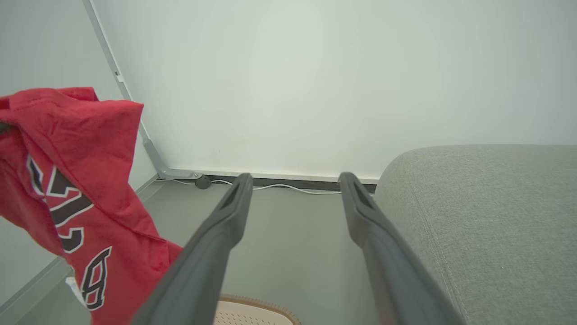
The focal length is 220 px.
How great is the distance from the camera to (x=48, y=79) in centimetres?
56.8

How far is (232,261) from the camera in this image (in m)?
0.636

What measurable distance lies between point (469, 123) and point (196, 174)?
978 mm

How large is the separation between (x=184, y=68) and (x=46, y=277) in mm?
740

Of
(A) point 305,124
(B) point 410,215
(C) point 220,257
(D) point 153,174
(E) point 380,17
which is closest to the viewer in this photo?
(C) point 220,257

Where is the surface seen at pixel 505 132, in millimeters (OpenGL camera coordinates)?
(618, 84, -609)

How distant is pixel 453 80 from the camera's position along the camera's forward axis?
0.575m

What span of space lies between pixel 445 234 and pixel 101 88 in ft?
3.230

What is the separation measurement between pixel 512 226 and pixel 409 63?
0.481 metres

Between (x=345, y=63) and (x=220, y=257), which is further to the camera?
(x=345, y=63)

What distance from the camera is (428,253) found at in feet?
0.863

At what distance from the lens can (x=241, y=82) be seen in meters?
0.712

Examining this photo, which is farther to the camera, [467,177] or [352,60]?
[352,60]

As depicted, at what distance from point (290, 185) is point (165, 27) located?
674 millimetres

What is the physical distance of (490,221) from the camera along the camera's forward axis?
0.254 m

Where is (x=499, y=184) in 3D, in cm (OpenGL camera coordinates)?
(29.0, -3.2, -29.6)

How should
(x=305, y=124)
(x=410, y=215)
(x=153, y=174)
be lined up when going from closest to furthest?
(x=410, y=215), (x=305, y=124), (x=153, y=174)

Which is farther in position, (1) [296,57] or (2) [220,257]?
(1) [296,57]

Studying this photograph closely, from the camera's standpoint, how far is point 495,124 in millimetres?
606

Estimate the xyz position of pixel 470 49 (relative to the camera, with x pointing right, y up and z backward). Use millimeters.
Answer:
(450, 278, -530)

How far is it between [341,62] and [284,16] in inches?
7.74

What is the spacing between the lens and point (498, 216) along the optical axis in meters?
0.255

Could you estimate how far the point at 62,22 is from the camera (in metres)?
0.586
